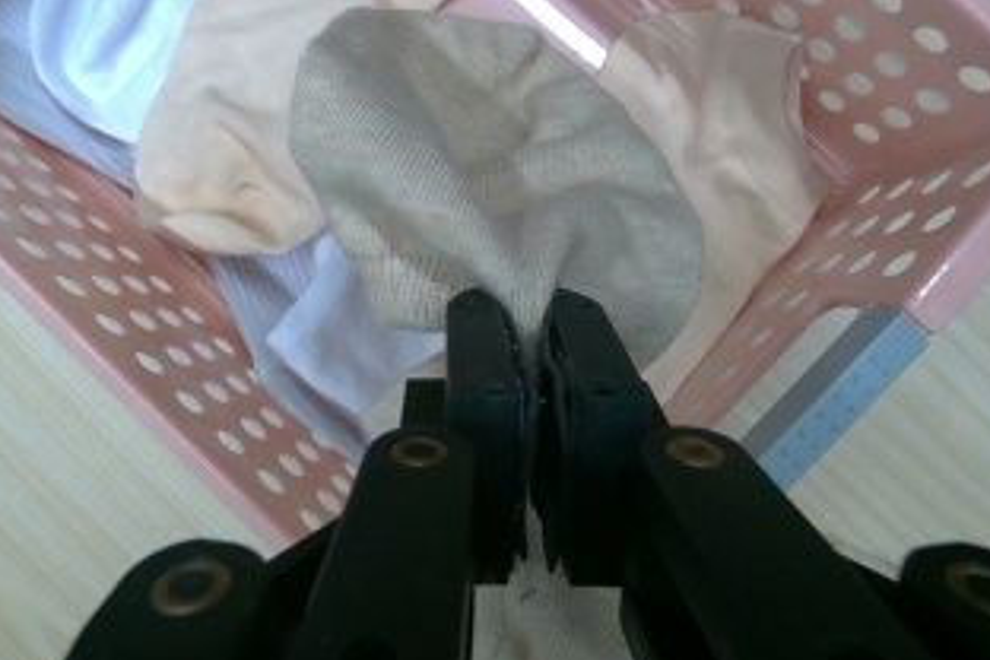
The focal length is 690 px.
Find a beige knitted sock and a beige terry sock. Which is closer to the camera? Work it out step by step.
Beige knitted sock: at (458, 131), depth ≈ 13.3 cm
Beige terry sock: at (223, 191), depth ≈ 22.7 cm
Depths: 13.3 < 22.7
Closer: beige knitted sock
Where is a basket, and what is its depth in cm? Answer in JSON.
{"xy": [943, 103], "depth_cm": 18.5}
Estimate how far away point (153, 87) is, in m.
0.241
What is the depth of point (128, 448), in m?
0.254
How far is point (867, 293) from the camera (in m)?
0.175
